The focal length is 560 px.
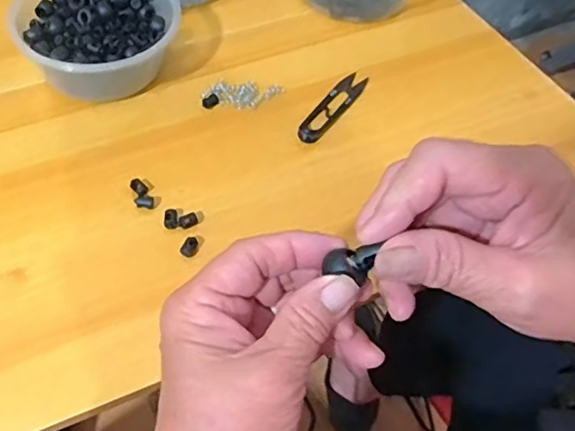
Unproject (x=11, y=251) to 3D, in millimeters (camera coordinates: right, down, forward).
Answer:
(-194, 26, 370)

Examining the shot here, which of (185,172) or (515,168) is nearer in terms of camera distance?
(515,168)

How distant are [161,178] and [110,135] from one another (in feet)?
0.197

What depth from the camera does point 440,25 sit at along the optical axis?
1.856 ft

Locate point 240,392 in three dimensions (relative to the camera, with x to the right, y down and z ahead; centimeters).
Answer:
(-1.7, 6.2, 19.6)

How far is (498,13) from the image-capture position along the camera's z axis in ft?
3.819

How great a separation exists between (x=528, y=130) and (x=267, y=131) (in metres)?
0.223

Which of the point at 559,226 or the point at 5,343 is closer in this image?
the point at 559,226

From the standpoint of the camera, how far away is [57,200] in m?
0.401

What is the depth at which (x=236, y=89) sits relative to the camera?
490mm

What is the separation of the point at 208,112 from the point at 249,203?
96 millimetres

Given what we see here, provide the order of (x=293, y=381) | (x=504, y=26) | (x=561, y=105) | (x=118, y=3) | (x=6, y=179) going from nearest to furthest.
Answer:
1. (x=293, y=381)
2. (x=6, y=179)
3. (x=118, y=3)
4. (x=561, y=105)
5. (x=504, y=26)

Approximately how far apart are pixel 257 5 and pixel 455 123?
223mm

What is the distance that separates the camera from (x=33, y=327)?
34.6cm

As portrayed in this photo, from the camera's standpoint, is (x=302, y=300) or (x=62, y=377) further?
(x=62, y=377)

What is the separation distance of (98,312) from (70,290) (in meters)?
0.025

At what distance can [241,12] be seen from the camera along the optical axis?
0.553 meters

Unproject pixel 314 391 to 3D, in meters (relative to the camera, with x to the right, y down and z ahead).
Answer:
(0.032, 0.244, 0.806)

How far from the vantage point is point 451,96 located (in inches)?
20.48

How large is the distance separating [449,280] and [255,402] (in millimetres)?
83

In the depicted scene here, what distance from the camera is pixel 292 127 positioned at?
1.542 feet

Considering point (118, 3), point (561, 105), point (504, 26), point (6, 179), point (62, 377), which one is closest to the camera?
point (62, 377)

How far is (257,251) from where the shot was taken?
232 millimetres
